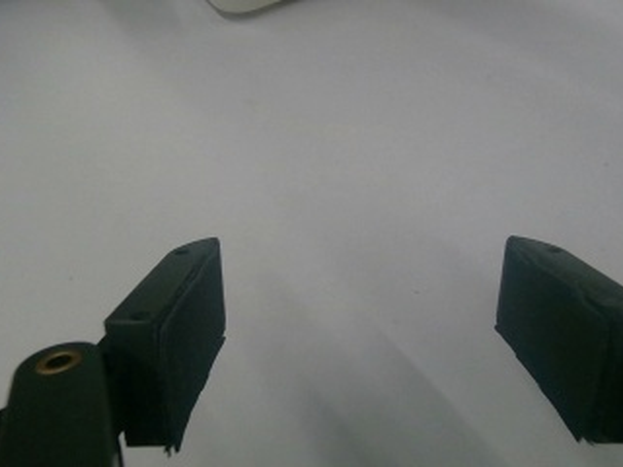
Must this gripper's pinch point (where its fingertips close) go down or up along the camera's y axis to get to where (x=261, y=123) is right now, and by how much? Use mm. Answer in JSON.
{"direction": "up", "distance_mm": 61}

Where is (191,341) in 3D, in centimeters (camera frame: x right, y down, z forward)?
(-2.2, 2.0, 8.0)

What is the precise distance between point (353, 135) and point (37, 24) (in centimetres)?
24.0

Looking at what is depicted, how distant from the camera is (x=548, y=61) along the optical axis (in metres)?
0.211

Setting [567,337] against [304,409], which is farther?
[304,409]

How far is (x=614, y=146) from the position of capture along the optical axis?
17.3 centimetres

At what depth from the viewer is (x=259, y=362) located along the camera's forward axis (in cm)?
13.5

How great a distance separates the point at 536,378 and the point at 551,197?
0.102 metres

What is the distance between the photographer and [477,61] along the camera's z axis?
0.710 feet

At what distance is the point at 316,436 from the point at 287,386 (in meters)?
0.017

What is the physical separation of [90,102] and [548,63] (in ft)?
0.786

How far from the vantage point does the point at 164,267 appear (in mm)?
86

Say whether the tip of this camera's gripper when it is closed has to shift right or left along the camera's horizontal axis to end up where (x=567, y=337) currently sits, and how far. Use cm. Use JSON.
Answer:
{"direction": "right", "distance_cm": 3.3}

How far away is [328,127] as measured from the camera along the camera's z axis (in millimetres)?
198

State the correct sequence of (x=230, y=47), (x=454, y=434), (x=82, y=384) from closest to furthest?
(x=82, y=384), (x=454, y=434), (x=230, y=47)

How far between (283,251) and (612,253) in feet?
0.385

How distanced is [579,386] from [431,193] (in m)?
0.106

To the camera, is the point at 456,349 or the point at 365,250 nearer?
the point at 456,349

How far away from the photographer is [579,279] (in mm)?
74

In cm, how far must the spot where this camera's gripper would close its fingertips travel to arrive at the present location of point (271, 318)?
4.5

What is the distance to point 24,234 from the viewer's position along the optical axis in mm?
177

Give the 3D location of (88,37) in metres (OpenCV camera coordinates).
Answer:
(-0.140, -0.123, 0.268)

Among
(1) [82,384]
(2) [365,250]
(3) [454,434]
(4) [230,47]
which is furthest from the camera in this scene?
(4) [230,47]

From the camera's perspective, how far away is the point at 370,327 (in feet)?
0.453

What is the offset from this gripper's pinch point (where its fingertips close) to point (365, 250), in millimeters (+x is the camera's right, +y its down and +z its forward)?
(8, -2, 44)

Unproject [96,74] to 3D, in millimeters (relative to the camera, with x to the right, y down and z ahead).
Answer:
(-122, -90, 243)

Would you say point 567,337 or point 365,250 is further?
point 365,250
